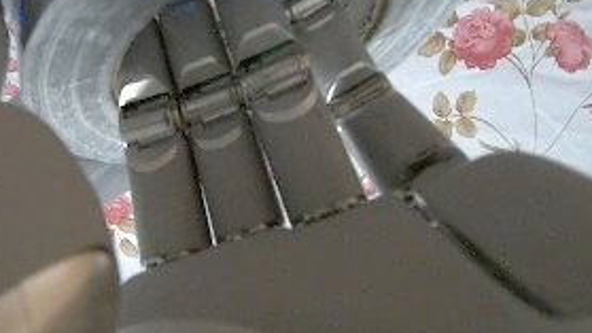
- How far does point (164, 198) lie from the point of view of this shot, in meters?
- Approximately 0.095 meters
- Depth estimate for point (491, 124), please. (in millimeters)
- Approximately 493 millimeters
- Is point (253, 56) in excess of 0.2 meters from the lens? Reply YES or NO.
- NO
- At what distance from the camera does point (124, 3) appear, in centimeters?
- Approximately 8.6 centimeters
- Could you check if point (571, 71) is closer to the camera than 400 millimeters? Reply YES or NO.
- NO
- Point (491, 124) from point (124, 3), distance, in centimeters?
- Approximately 45.1 centimeters
